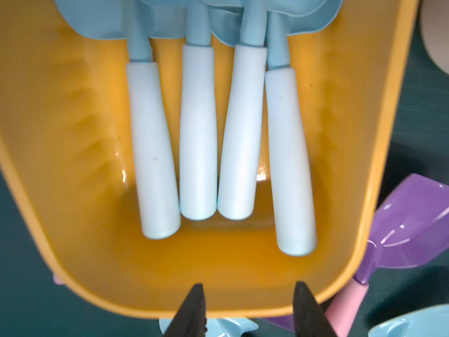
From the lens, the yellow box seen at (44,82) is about 12.8cm away.
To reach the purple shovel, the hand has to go right.
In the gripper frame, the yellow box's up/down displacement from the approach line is 5.2cm up.
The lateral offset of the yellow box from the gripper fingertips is 10.3cm left.
